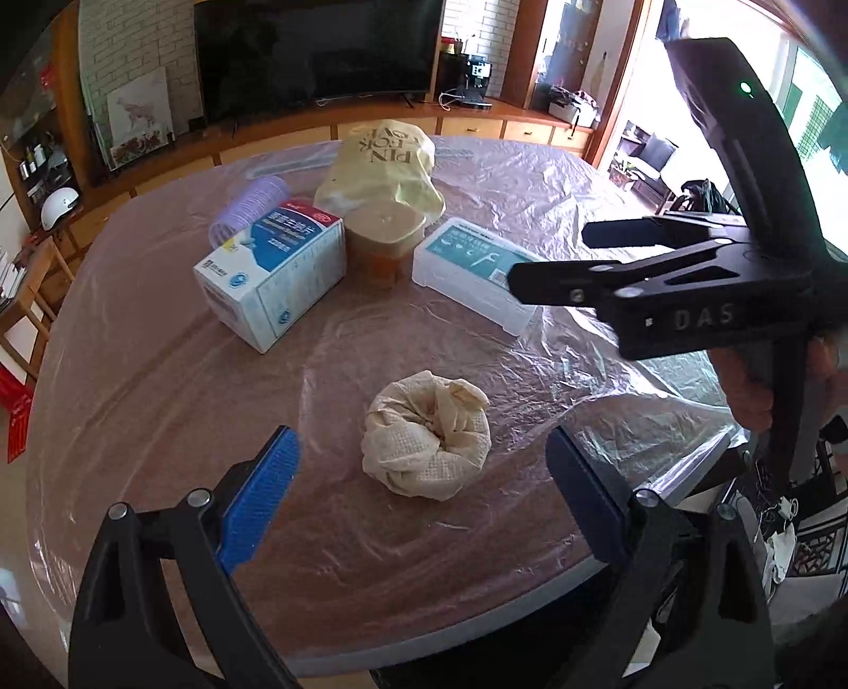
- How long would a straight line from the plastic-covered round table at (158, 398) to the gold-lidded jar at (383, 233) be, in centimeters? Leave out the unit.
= 16
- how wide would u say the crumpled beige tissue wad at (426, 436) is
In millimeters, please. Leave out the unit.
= 51
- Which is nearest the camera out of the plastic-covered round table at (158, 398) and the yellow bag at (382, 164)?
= plastic-covered round table
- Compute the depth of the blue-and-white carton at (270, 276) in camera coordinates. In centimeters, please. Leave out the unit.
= 14
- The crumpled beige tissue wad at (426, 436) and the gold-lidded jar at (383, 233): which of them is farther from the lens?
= gold-lidded jar
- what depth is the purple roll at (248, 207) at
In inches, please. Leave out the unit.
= 7
